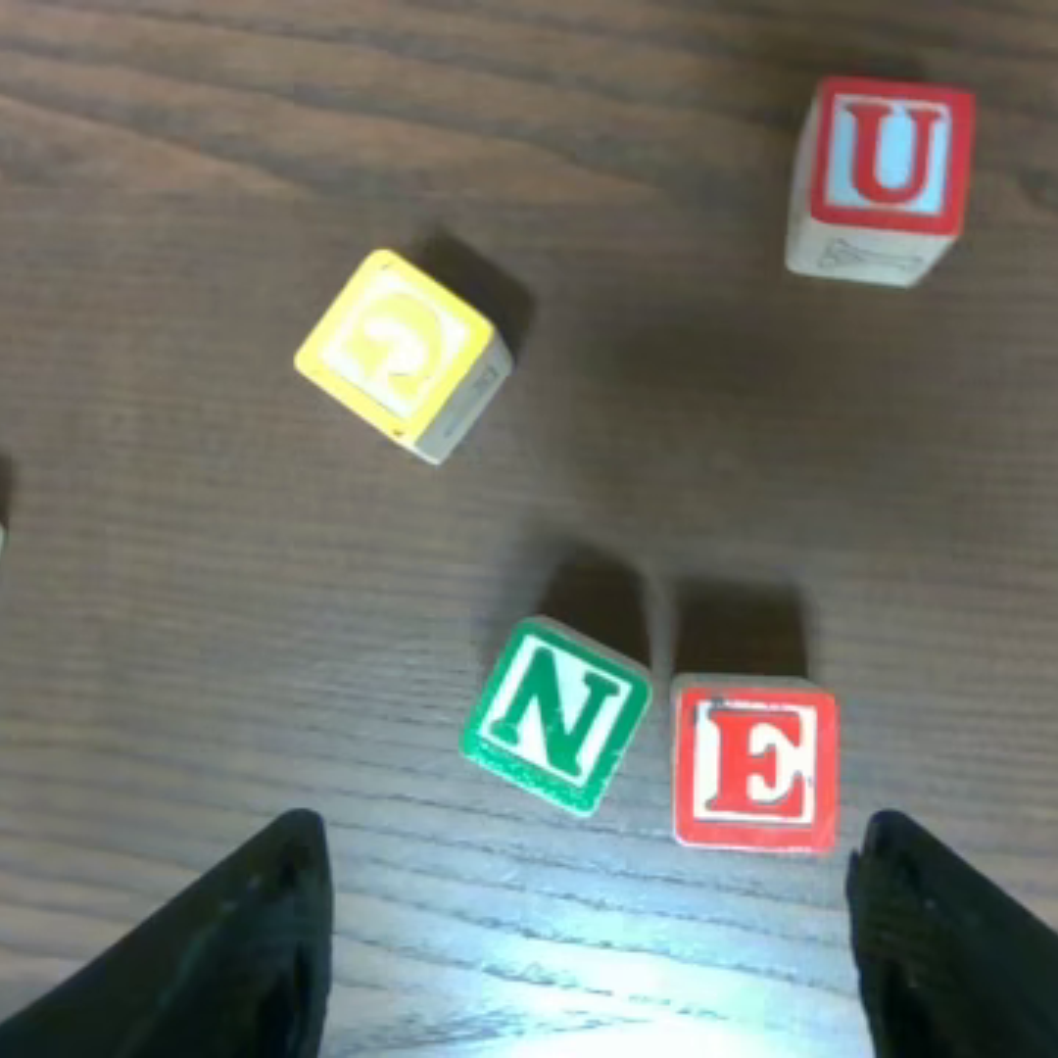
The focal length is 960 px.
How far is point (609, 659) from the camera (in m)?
0.183
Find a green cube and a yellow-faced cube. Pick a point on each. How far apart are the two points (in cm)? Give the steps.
Green cube: at (553, 724), depth ≈ 18.3 cm
Yellow-faced cube: at (404, 354), depth ≈ 18.9 cm
Gap across the image ≈ 7.8 cm
Depth gap = 18.9 - 18.3 = 0.6 cm
Distance = √(gap across the image² + depth gap²) = √(7.8² + 0.6²) = 7.8 cm
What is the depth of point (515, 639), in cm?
18.5
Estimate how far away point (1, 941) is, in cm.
21.7
